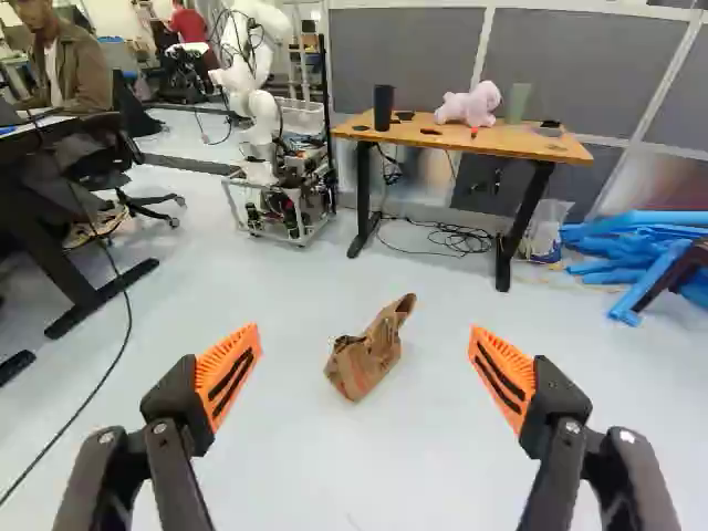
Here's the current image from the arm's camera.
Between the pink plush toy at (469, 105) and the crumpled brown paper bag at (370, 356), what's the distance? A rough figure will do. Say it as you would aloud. Forty-seven inches
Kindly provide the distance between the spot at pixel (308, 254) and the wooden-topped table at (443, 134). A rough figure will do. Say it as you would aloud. Thirty-eight inches
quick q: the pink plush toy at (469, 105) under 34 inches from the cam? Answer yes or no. No
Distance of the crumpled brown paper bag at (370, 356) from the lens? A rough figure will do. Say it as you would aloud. Thirty-five inches
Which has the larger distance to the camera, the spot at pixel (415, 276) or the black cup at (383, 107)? The spot at pixel (415, 276)
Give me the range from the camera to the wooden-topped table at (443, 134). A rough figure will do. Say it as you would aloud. Forty-five inches
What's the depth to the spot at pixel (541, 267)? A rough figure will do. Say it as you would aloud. Sixty inches
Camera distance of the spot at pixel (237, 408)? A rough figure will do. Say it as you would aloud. Thirty-eight inches
